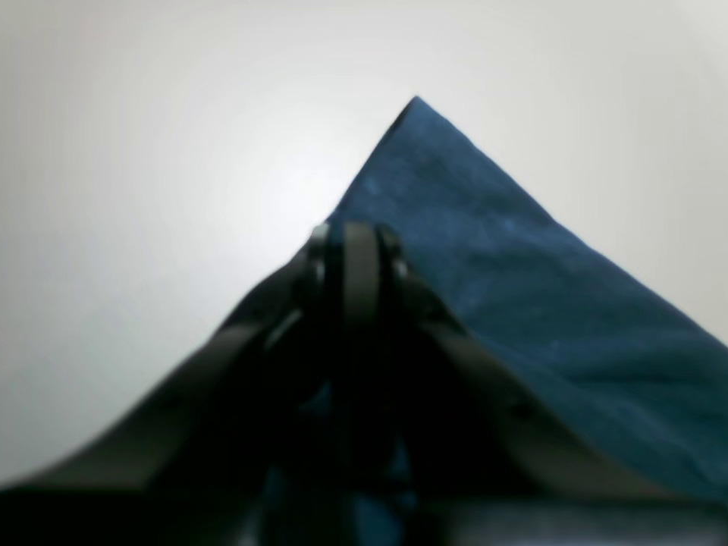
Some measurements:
Query: Which sits further from the lens, pixel (206,129) or pixel (45,324)? Return JSON.
Result: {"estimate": "pixel (206,129)"}
Query: How far away does pixel (333,182) sit from the point where this was shot? (Unit: meters) Return JSON.
Result: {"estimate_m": 0.157}
Query: Depth to pixel (40,29), please. (Unit: meters) Return JSON.
Result: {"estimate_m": 0.139}
Query: how far is it pixel (333,190) to pixel (206,129)
(Unit: meters) Return JSON.
Result: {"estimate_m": 0.051}
Query: what is distance of pixel (656,183) to the camera
(Unit: meters) Return JSON.
Result: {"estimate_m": 0.219}
Query: I'm checking: pixel (450,81) further than 0.3 metres from the camera? Return JSON.
Result: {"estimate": false}
Query: What's the depth of pixel (333,190) in this frame? (Unit: meters) Return JSON.
Result: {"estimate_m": 0.155}
